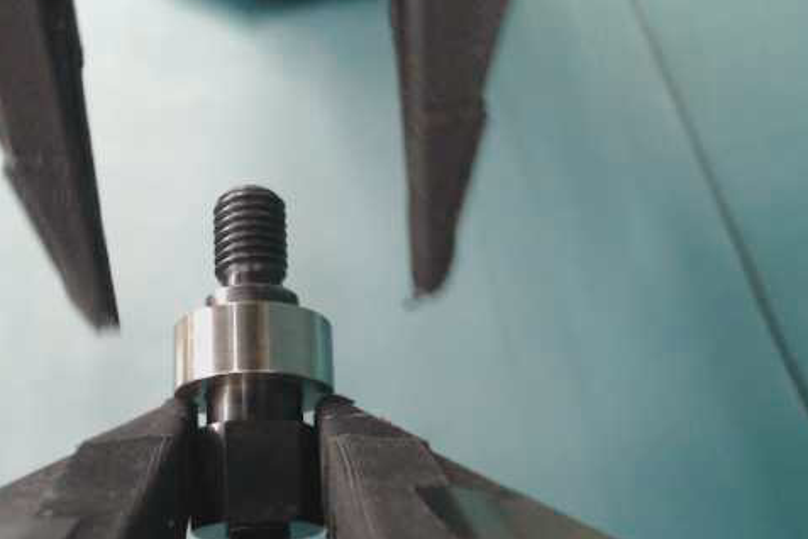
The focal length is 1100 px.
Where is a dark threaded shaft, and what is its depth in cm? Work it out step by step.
Position in the image: (251, 214)
Endpoints: (249, 187), (249, 282)
Size in the image = 282 - 187 = 95 px
Real size ~ 1.4 cm
Distance from the camera = focal length * real size / size in the image = 1100 * 1.4 / 95 = 16.2 cm
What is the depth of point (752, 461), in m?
0.356
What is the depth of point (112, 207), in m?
0.476
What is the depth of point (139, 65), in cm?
53.4
